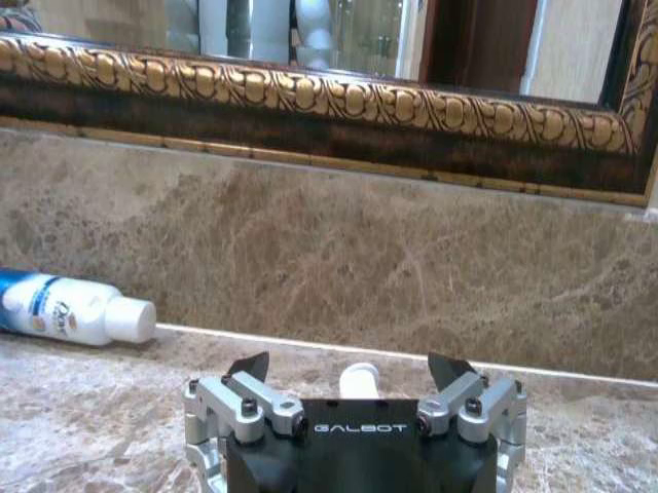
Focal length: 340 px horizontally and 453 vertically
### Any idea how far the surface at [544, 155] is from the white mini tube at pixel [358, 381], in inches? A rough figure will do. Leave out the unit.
8

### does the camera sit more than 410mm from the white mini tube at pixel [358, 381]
No.

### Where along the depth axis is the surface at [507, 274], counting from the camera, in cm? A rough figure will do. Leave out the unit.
29

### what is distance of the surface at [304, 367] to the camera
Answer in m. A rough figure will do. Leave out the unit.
0.28

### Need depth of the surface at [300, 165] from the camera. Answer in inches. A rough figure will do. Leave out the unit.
11

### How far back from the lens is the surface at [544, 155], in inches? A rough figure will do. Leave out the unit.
11

